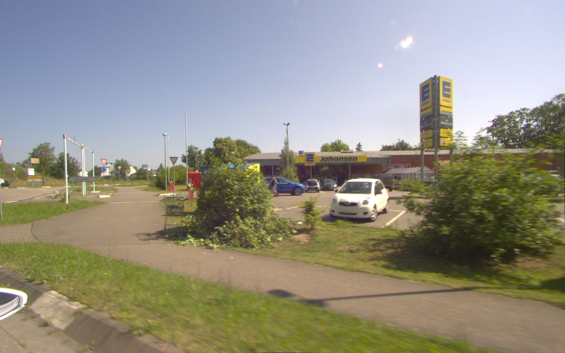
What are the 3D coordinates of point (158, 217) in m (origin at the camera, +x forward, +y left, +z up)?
(12.44, 5.36, -1.46)

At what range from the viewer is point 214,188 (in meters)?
9.68

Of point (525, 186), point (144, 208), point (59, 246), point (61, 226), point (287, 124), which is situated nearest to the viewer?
point (525, 186)

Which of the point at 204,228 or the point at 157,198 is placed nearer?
the point at 204,228

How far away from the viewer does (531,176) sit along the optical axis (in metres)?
6.01

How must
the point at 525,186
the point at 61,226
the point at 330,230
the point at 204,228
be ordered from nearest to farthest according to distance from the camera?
the point at 525,186 → the point at 204,228 → the point at 330,230 → the point at 61,226

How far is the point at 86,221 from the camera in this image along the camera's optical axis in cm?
1118

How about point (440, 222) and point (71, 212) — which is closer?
point (440, 222)

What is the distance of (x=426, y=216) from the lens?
7621mm

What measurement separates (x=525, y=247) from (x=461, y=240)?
1582mm

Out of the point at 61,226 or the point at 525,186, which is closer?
the point at 525,186

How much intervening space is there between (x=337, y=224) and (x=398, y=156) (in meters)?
48.2

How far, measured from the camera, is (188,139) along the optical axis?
66.9 ft

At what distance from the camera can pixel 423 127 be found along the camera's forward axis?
21050mm

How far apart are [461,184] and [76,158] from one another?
78472mm

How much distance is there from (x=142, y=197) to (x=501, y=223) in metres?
22.2

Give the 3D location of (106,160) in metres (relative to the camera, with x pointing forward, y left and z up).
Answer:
(29.76, 18.17, 2.08)

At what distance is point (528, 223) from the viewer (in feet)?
20.2

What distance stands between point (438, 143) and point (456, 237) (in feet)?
51.2

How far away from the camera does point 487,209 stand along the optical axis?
6147mm

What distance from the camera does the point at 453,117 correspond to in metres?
20.6

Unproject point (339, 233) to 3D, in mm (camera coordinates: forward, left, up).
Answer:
(8860, -1724, -1518)

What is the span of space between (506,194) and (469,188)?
763mm
